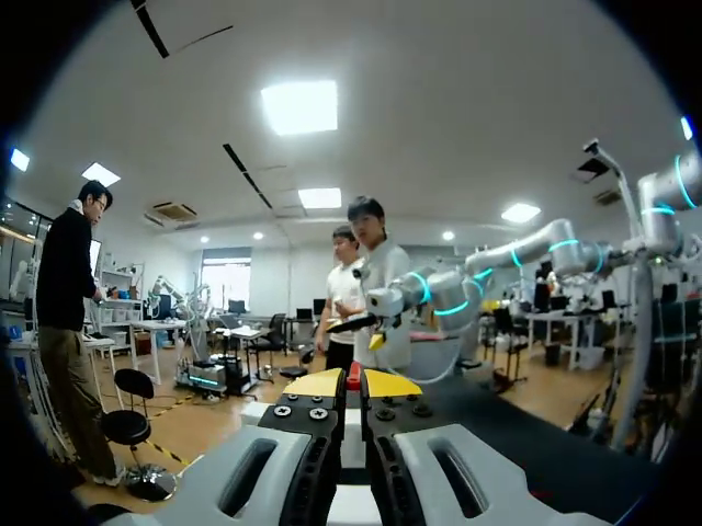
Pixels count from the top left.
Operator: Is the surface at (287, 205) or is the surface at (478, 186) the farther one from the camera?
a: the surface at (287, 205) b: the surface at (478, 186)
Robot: a: the surface at (287, 205)
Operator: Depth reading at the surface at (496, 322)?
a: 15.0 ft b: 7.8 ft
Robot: b: 7.8 ft
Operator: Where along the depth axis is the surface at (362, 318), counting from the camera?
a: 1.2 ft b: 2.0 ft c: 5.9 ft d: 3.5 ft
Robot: b: 2.0 ft
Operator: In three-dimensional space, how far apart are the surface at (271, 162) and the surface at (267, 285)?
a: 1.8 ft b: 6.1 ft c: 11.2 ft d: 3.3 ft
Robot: c: 11.2 ft
